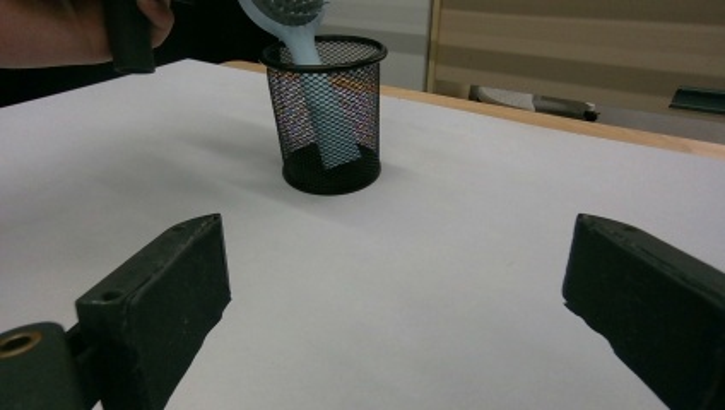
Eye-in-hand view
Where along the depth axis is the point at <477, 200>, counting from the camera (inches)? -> Roughly 11.1 in.
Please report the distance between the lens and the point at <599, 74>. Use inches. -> Roughly 47.1 in.
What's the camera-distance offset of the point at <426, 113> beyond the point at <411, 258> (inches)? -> Roughly 7.6 in.
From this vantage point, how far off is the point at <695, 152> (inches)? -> Roughly 14.8 in.
